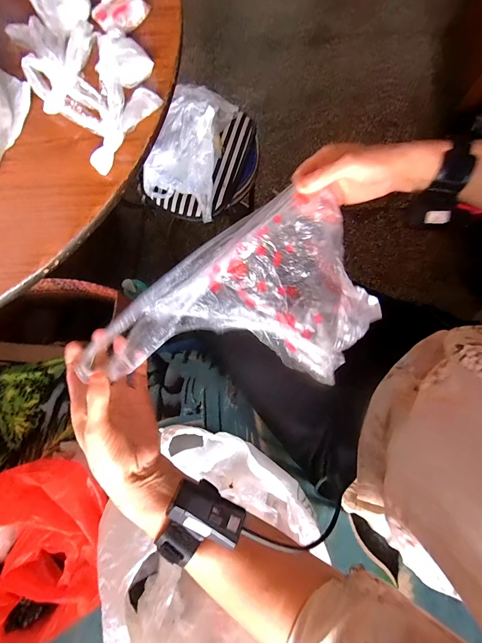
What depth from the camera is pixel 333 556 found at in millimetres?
501

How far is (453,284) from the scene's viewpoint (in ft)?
3.33

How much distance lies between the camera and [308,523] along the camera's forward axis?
0.43 m

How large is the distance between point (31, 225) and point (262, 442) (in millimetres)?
488

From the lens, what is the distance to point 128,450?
11.74 inches

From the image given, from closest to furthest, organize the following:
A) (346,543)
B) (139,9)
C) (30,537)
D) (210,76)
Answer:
(139,9)
(30,537)
(346,543)
(210,76)

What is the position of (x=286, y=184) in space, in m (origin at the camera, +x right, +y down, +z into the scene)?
(0.181, -0.544, 1.175)

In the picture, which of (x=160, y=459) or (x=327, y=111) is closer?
(x=160, y=459)

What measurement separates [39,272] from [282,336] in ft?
0.92

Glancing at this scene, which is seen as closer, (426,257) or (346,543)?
(346,543)

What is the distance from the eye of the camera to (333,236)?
0.36 metres

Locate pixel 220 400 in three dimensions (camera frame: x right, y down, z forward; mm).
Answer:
(-40, 154, 583)

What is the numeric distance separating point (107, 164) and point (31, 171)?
0.09 m

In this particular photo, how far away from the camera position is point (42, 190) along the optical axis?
34.8cm

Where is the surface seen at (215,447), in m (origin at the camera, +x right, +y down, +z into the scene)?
(-0.039, 0.195, 0.462)

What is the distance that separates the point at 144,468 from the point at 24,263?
0.26 meters

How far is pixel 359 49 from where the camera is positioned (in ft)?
4.22

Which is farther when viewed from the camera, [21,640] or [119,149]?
[21,640]

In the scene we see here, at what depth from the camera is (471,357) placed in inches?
11.82

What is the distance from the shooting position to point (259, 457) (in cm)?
47.1

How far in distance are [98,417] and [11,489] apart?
1.133ft

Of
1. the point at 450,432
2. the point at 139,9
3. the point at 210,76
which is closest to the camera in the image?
the point at 450,432

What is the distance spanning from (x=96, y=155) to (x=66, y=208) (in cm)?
7.0
